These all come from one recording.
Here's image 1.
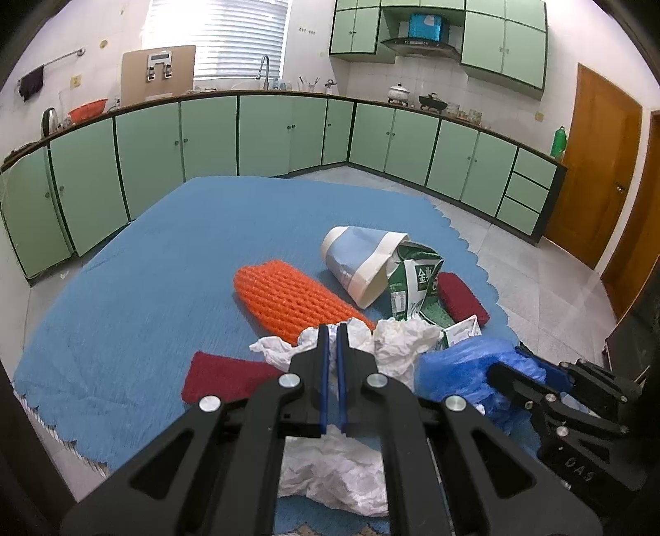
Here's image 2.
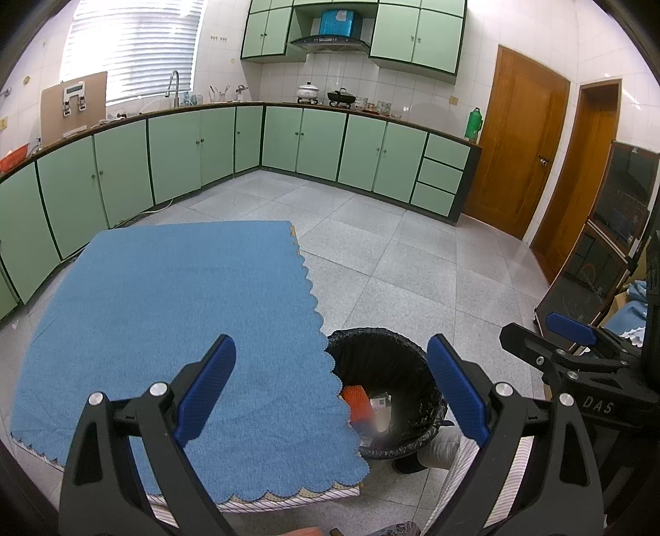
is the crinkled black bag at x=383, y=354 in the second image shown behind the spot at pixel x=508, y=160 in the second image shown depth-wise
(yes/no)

no

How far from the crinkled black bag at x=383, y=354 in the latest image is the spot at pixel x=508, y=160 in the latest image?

2.545 m

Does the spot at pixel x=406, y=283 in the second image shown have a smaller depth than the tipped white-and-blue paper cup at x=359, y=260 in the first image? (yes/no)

no

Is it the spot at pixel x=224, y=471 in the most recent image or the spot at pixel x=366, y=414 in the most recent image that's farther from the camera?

the spot at pixel x=366, y=414 in the most recent image

